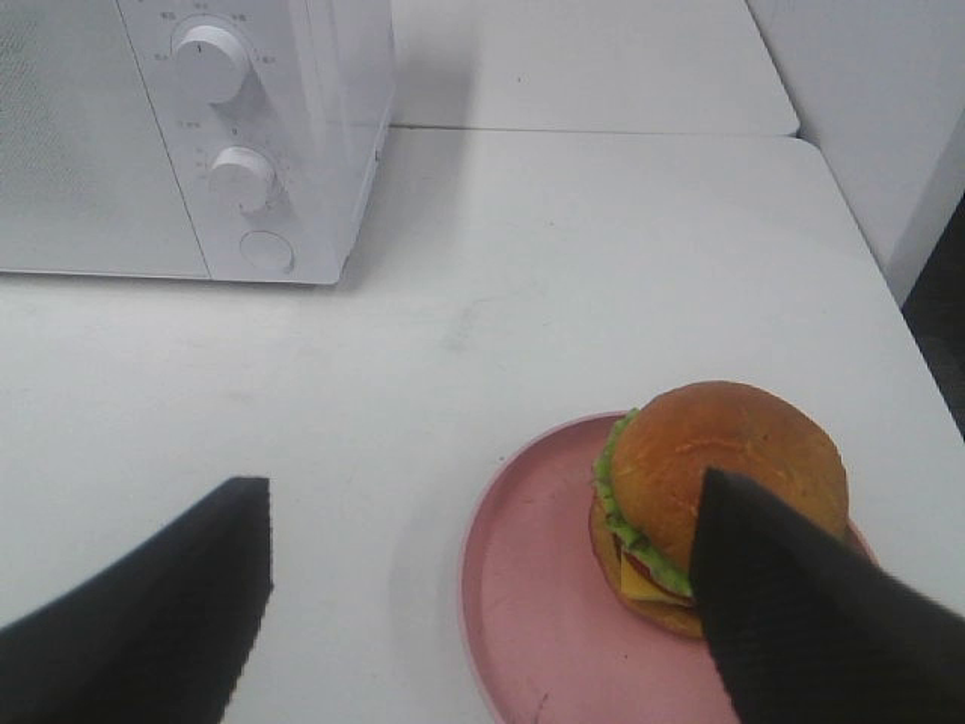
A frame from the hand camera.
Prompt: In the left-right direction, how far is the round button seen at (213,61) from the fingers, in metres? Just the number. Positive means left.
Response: +0.138

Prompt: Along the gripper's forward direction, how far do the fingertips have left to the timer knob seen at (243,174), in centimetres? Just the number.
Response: 36.3

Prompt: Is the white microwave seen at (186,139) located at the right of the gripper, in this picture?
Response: No

